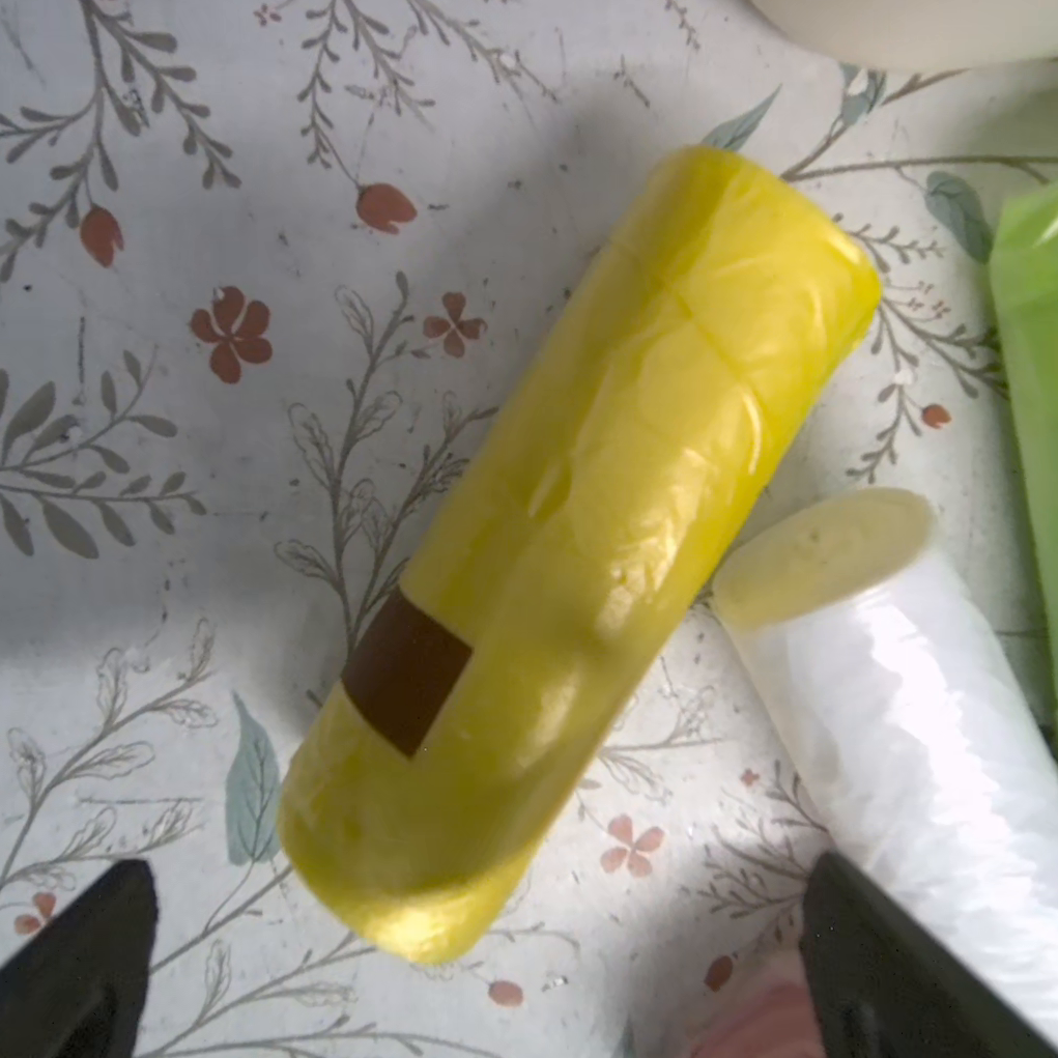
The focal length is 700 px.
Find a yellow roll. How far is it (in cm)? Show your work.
Position in the image: (580, 543)
Edge pixels: (338, 918), (797, 190)
Apparent span = √((797 - 338)² + (918 - 190)²) = 861 px
Physical span ≈ 12.5 cm
Depth = focal length × physical span / apparent span = 700 × 12.5 / 861 = 10.2 cm
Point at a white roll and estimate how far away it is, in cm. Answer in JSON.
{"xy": [934, 793], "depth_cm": 11.4}
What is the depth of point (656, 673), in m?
0.15
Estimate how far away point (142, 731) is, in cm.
14.8
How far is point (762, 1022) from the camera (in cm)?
14.9
